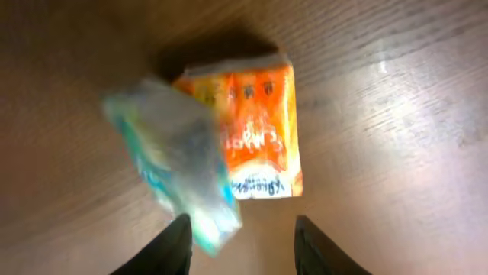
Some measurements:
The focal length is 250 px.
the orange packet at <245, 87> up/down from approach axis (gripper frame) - up by 4.5 centimeters
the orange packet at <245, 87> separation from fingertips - 5.8 centimeters
